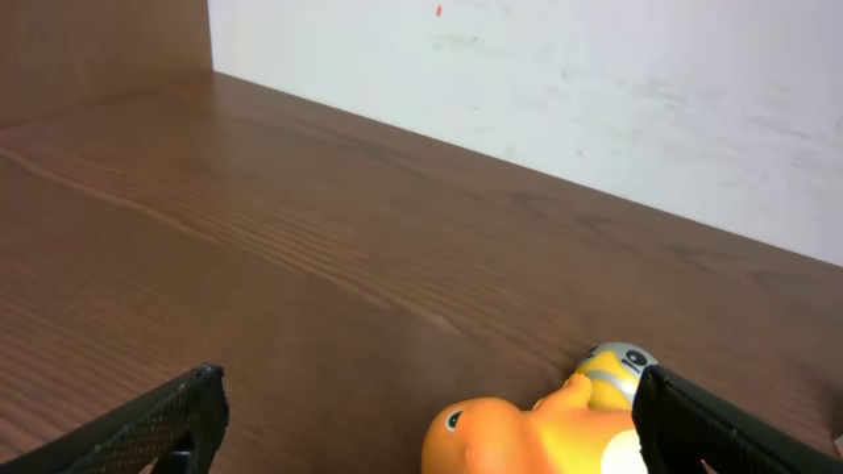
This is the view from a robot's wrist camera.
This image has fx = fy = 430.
Q: Say how far the tool tip is from the orange toy at <490, 439>. Use inches. Number only.
A: 4.8
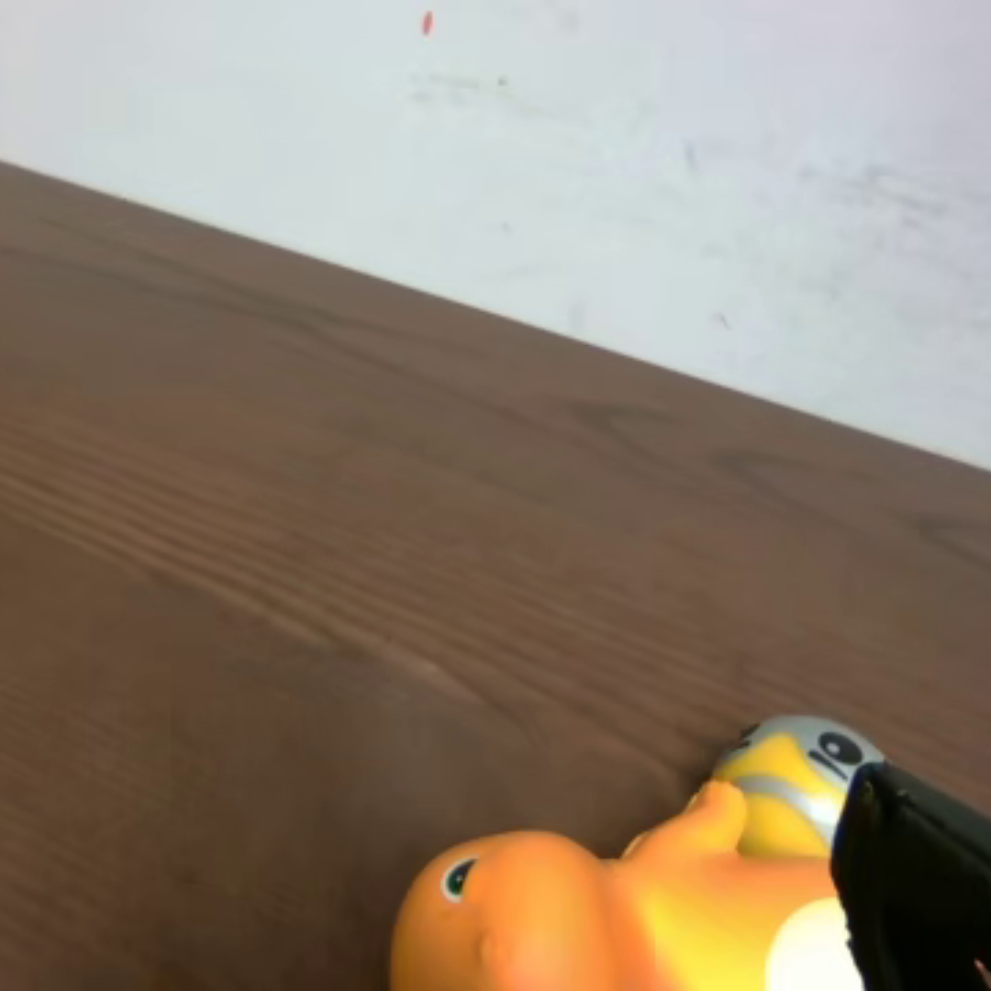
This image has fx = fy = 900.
Q: Say how far the tool tip is from the orange toy at <686, 918>. Use inches. Number only.
A: 5.8
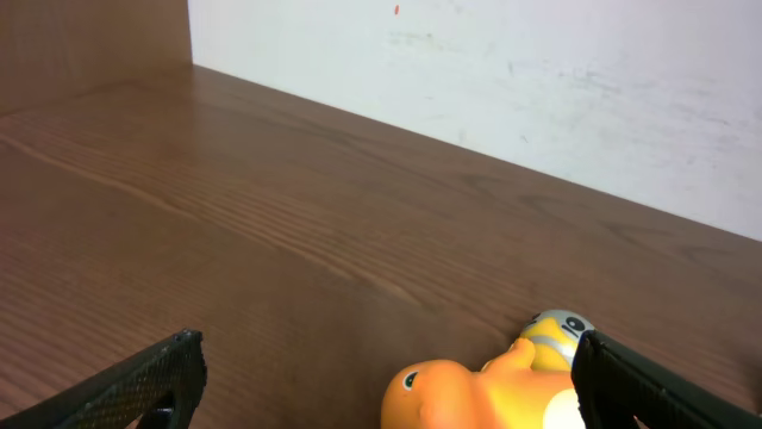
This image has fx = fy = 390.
Q: Say how far the tool tip is from the orange creature at <508, 397>. Use inches. Number only.
A: 5.8
